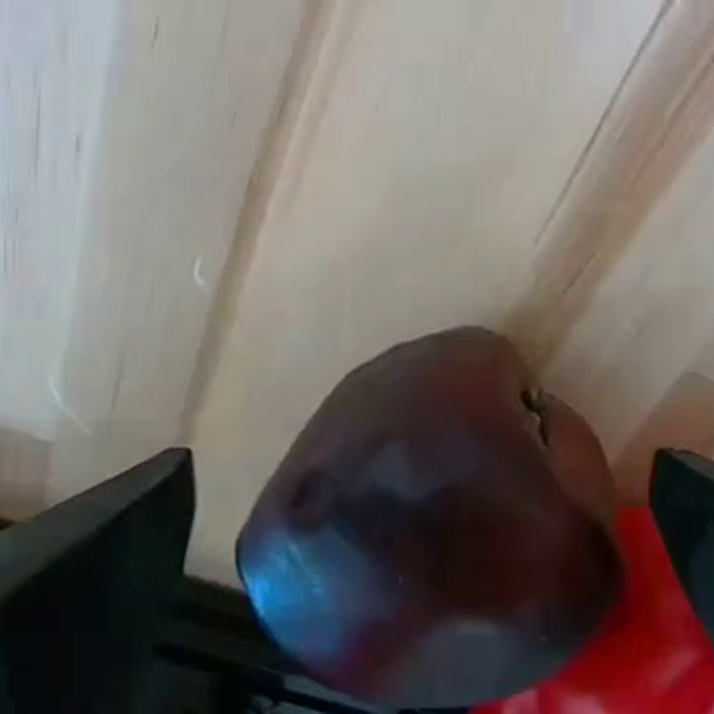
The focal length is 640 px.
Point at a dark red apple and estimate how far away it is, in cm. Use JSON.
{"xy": [427, 520], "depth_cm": 10.4}
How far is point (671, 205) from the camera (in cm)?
12.6
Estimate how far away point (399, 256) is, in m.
0.136
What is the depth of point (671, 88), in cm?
11.5
